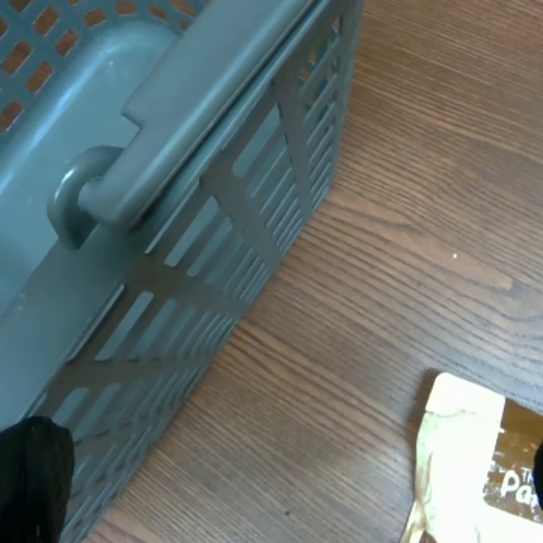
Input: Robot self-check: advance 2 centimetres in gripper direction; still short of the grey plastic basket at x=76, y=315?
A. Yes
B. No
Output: B
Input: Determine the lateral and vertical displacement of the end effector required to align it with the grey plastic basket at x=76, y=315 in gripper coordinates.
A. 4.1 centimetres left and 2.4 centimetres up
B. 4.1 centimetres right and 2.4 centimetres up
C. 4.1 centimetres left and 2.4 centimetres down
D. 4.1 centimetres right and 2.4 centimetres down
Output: A
